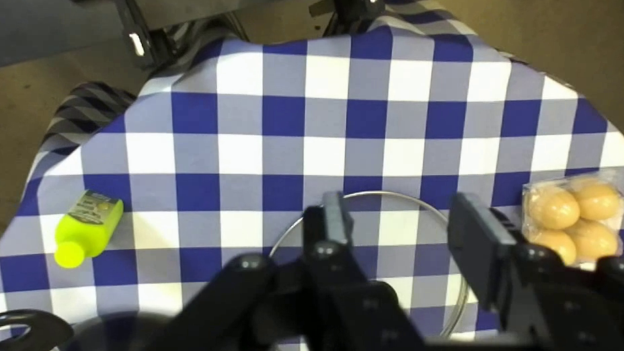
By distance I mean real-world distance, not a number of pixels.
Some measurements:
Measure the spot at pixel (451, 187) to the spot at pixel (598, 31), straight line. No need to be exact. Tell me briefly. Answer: Approximately 108 cm.
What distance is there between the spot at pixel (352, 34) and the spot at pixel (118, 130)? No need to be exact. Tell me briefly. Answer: roughly 25 cm
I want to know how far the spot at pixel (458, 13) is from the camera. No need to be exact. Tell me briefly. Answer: About 128 cm from the camera.
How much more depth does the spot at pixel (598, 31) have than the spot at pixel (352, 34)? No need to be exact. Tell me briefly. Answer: 84 cm farther.
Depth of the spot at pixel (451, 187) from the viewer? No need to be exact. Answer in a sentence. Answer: It's about 55 cm away.
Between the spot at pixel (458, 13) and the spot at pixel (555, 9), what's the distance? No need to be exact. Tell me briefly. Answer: Somewhere around 27 cm.
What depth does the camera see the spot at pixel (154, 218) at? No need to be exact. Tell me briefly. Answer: Maybe 52 cm.
